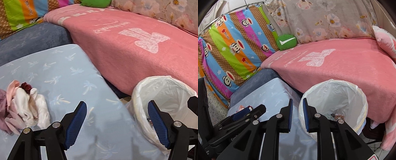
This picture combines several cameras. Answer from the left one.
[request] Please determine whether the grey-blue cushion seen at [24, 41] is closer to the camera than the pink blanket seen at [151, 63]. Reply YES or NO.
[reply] NO
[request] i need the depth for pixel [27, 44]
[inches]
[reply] 22 inches
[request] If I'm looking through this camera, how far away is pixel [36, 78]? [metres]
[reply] 0.34 metres
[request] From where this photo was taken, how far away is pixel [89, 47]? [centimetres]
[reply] 59 centimetres
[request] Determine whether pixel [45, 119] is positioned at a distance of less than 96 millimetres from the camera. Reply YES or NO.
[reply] NO
